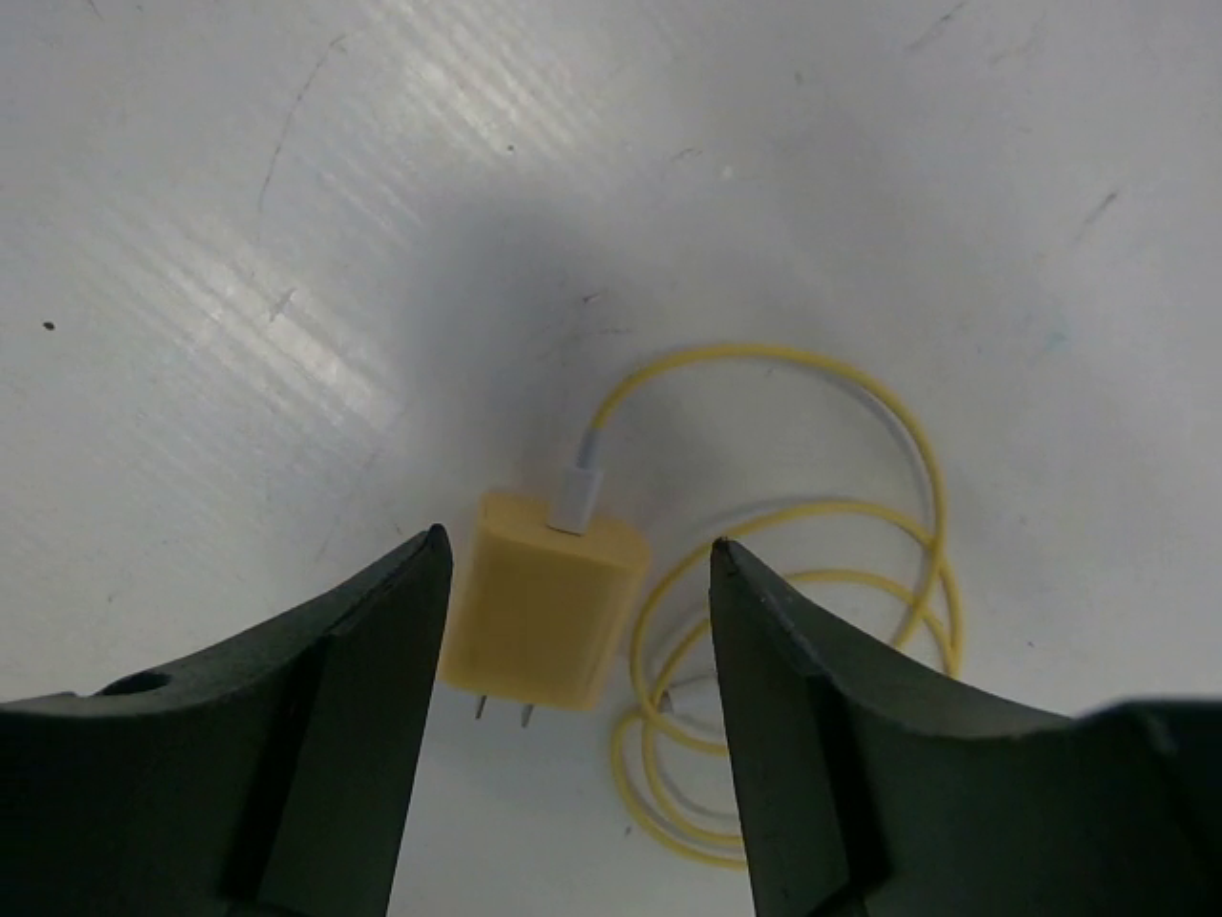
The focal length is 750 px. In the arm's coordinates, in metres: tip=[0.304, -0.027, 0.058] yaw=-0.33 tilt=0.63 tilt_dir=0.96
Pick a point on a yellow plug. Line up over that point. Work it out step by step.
Yellow plug: pixel (548, 593)
Going straight down, the gripper lands at: (549, 478)
Offset right in the image: about -0.004 m
Offset up in the image: about -0.020 m
Image right, in the arm's axes = (cos(yaw), sin(yaw)) = (cos(-0.33), sin(-0.33)) = (0.946, -0.324)
Image up, in the arm's axes = (-sin(yaw), cos(yaw)) = (0.324, 0.946)
Move = offset right * image right + offset up * image up = -0.004 * (0.946, -0.324) + (-0.020) * (0.324, 0.946) = (-0.010, -0.018) m
New position = tip + move = (0.304, -0.027) + (-0.010, -0.018) = (0.294, -0.045) m
Distance to move = sqrt((-0.010)^2 + (-0.018)^2) = 0.021 m
Lined up before the move (within 0.02 m)? 0.021 >= 0.02, so no
